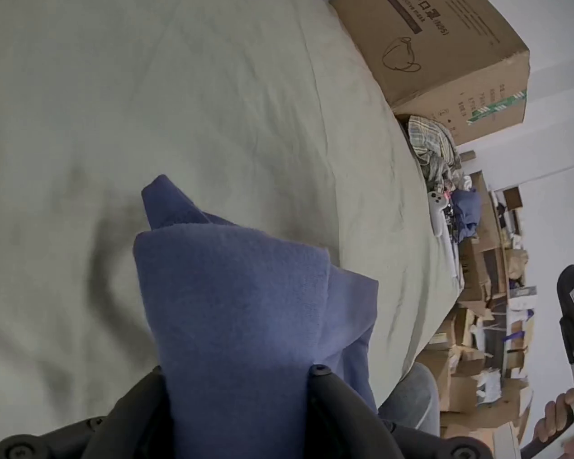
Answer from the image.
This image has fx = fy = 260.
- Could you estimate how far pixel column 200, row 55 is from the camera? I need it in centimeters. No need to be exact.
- 20 cm
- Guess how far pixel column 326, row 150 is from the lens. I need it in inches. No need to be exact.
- 12 in
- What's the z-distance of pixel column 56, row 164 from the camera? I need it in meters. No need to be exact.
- 0.10 m
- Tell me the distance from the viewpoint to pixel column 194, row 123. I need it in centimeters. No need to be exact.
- 18 cm
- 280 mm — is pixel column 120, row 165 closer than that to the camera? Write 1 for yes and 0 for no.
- 1
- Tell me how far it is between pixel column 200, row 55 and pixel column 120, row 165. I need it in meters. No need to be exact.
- 0.15 m
